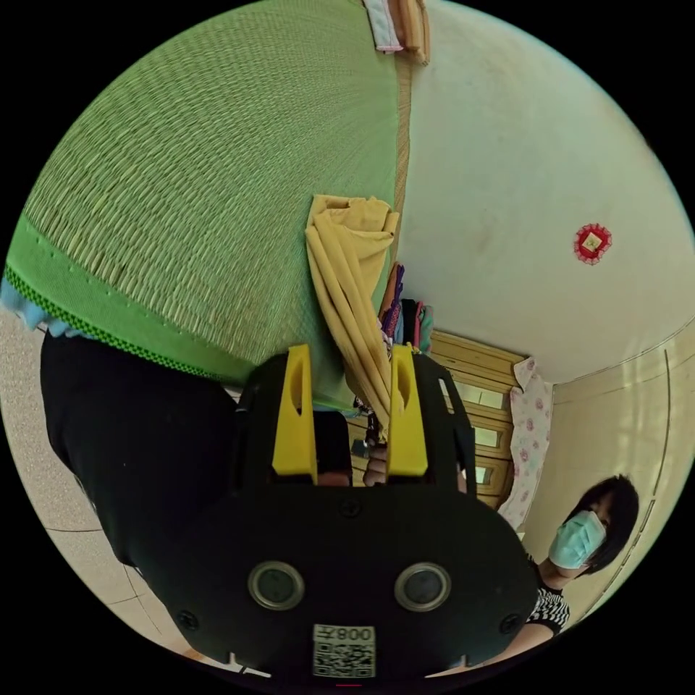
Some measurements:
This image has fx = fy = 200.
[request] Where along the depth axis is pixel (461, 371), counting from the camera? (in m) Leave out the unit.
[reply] 2.28
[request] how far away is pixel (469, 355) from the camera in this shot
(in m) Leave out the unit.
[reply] 2.34
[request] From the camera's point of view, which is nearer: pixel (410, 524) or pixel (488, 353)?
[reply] pixel (410, 524)
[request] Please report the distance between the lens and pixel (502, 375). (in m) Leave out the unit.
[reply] 2.21
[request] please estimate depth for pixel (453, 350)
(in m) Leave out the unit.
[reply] 2.38
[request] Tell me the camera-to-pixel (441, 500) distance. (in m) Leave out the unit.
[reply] 0.05
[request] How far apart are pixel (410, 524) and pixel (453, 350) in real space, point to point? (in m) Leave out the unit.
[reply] 2.67
